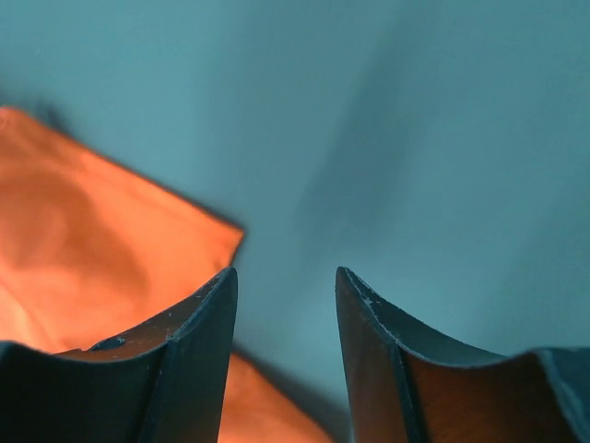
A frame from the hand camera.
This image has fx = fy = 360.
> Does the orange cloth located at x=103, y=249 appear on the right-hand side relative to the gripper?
no
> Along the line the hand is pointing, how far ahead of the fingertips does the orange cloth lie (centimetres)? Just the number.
4.1
